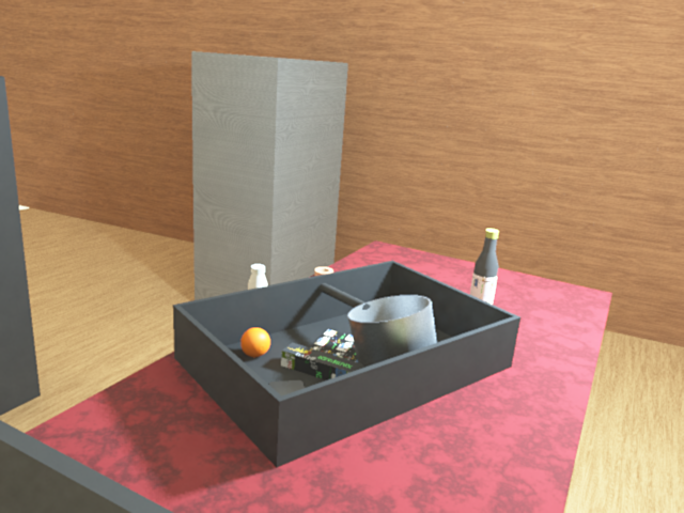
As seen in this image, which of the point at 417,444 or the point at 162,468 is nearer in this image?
the point at 162,468

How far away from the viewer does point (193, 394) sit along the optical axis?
1057 millimetres

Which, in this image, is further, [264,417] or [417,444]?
[417,444]

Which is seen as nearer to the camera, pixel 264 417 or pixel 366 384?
pixel 264 417

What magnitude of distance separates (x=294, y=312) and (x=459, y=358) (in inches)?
16.14

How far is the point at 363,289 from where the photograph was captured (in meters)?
1.449

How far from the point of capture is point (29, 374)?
8.134 ft

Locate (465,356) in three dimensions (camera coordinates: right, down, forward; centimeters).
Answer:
(24.2, 19.6, 111.9)

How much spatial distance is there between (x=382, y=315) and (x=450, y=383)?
0.211 meters

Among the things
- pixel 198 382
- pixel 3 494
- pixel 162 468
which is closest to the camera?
pixel 3 494

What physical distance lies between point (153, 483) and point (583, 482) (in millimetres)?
1978

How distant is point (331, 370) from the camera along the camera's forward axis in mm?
1119

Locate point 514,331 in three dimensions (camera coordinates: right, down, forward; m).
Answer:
(0.366, 0.160, 1.208)

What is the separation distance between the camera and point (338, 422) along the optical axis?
94.3 centimetres

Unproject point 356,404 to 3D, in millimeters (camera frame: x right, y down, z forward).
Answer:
(24, 249, 958)

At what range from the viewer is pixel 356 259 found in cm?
185.5

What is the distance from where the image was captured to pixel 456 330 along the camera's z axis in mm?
1342

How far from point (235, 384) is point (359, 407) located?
213mm

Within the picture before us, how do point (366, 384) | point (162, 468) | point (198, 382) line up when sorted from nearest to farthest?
1. point (162, 468)
2. point (366, 384)
3. point (198, 382)

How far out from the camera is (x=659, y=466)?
240.1 centimetres

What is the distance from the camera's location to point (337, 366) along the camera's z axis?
111.7 cm

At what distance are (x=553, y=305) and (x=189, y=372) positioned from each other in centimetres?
101.9

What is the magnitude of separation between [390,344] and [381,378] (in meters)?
0.111
